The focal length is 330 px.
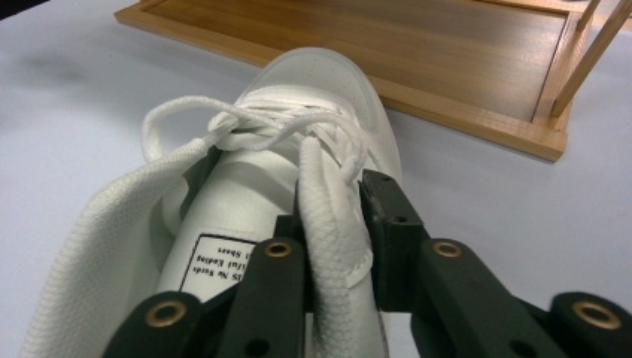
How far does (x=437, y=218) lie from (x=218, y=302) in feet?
0.510

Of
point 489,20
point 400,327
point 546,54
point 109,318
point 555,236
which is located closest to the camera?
point 109,318

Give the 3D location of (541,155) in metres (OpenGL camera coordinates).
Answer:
(0.149, 0.015, -0.212)

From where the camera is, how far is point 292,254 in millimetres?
70

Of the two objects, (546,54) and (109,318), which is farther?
(546,54)

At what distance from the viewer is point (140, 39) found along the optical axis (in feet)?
1.160

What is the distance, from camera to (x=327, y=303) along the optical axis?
69 mm

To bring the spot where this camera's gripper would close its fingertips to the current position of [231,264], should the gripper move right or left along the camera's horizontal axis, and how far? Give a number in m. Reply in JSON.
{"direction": "left", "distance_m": 0.034}

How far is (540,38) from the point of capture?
299mm

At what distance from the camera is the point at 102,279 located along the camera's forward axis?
8.1 centimetres

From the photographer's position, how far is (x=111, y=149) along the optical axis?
9.65 inches

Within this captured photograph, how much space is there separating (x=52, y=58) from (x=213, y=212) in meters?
0.358

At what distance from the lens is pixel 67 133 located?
0.261 m

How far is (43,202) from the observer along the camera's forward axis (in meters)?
0.217

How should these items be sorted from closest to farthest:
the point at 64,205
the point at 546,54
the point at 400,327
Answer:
the point at 400,327
the point at 64,205
the point at 546,54

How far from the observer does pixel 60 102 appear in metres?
0.288

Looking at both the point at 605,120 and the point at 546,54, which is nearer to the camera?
the point at 605,120

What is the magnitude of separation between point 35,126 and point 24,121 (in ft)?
0.047

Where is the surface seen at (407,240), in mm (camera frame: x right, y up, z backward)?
(21, -14, -75)

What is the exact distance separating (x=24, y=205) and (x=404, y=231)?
259 millimetres

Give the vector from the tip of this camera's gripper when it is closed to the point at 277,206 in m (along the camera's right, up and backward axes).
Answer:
(-0.022, -0.004, -0.006)

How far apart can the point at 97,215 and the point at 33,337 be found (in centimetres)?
2.9

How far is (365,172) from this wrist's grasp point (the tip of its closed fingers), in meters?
0.012

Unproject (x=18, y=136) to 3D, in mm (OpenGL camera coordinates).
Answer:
(-242, 34, -262)

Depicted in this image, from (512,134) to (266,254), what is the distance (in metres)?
0.207

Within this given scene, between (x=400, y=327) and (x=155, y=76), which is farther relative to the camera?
(x=155, y=76)

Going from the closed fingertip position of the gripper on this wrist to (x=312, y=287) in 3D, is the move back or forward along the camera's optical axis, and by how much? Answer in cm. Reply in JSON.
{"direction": "back", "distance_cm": 4.0}
